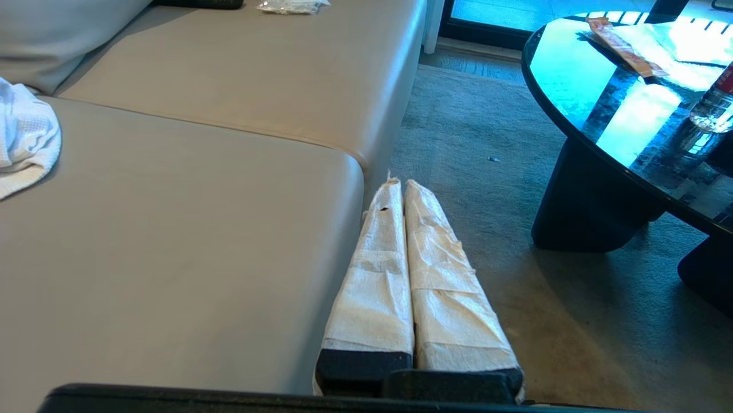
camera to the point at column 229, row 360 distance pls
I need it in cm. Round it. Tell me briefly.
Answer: Close to 31 cm.
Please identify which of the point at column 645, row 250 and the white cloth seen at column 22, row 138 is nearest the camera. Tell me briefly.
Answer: It looks like the white cloth seen at column 22, row 138 is nearer.
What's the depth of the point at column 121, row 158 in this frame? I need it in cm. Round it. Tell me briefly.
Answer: 47 cm or so.
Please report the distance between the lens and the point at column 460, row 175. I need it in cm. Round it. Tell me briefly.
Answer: 117 cm.
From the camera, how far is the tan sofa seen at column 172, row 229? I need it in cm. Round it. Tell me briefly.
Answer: Depth: 39 cm.
